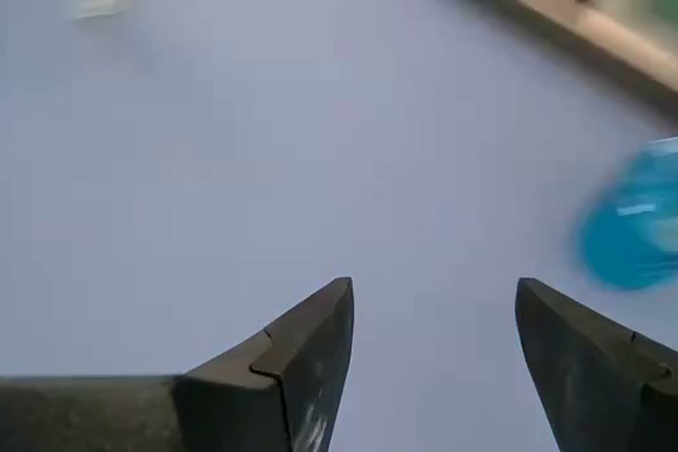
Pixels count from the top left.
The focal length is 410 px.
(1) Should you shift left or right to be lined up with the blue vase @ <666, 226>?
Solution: right
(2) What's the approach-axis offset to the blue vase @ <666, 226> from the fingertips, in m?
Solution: 0.081
